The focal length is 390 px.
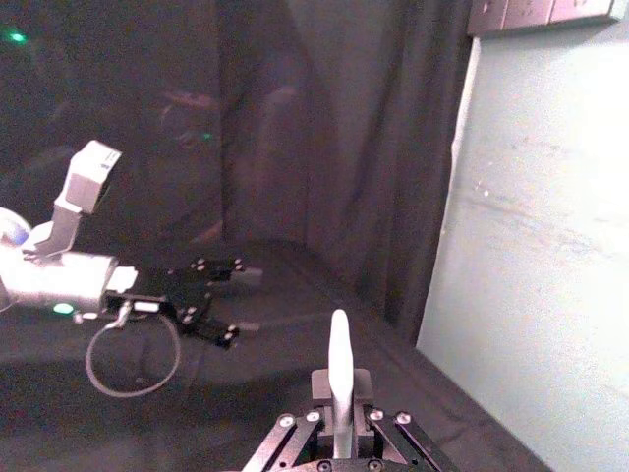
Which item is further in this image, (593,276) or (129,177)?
(129,177)

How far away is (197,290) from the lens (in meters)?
0.40

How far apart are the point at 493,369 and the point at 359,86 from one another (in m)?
0.65

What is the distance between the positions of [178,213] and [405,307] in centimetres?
56.6

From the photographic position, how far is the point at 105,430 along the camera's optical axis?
36.4cm

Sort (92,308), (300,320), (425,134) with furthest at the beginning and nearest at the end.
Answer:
(425,134) > (300,320) > (92,308)

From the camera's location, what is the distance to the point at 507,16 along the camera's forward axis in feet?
2.26

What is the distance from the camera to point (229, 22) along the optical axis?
0.72 metres

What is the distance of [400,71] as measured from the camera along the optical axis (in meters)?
0.80

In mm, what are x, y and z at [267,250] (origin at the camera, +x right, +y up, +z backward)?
(-102, -29, -857)

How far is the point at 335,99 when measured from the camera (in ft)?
2.68

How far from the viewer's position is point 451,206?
87.7cm

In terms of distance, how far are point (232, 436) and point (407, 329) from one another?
655mm

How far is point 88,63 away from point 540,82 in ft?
2.62

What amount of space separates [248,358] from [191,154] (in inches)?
18.62

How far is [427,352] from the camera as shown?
0.97 metres

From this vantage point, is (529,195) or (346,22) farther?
(346,22)

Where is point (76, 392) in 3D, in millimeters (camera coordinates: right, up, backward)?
(-248, -163, -400)

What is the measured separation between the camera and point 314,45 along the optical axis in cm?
77.2

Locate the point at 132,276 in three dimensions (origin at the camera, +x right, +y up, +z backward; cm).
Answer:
(-18.6, -4.1, -39.4)

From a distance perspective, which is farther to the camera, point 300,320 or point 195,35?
point 195,35

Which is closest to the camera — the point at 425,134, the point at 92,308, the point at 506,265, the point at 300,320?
the point at 92,308

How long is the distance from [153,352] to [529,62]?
0.78m
